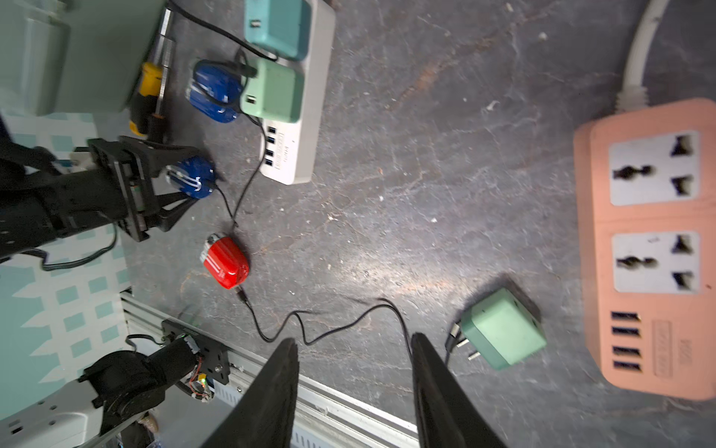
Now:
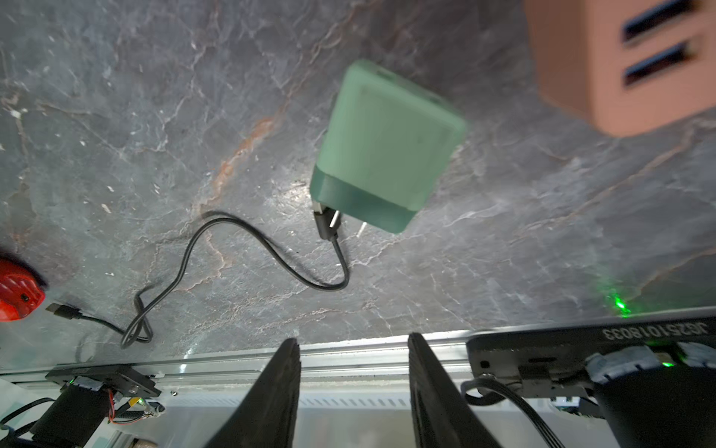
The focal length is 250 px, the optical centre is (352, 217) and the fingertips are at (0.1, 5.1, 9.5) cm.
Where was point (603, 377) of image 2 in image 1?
out of view
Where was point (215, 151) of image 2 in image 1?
[411, 279]
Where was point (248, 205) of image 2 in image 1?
[408, 308]
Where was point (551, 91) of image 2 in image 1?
[589, 347]
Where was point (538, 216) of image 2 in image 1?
[575, 405]
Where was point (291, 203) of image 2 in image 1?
[433, 320]
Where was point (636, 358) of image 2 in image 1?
out of view
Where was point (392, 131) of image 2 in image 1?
[513, 329]
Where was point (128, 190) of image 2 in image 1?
[350, 267]
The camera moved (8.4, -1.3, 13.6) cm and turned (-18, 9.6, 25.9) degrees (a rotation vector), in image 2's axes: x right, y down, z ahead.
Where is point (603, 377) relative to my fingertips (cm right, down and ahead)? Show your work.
Match in image 1: out of view, so can't triangulate
Depth ≈ 14.9 cm
Right of the camera ≈ 15.0 cm
Down from the camera ≈ 8.9 cm
Offset = (right, down, depth) - fingertips = (15.0, 8.9, 14.9) - (0.1, 5.1, 9.5) = (14.9, 3.8, 5.4) cm
Between the fingers? no
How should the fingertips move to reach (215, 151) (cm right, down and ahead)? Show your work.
Match in image 1: (411, 279)
Lens distortion: small
Without the rotation = (411, 279) rotated by (18, -9.6, -25.9) degrees = (372, 180)
Shift in x = 372 - 215 = 157 px
Pixels from centre = 372 - 352 = 20 px
Depth = (focal length · move right - pixels from centre · move ahead) / shift = (250 · 8.4 - 20 · 13.6) / 157 = (2100 - 272) / 157 = 1828 / 157 = 11.6 cm
Right of the camera ≈ -6.3 cm
Down from the camera ≈ -2.8 cm
Offset = (right, down, depth) - fingertips = (-6.3, -2.8, 11.6) - (0.1, 5.1, 9.5) = (-6.4, -7.9, 2.1) cm
Between the fingers? no
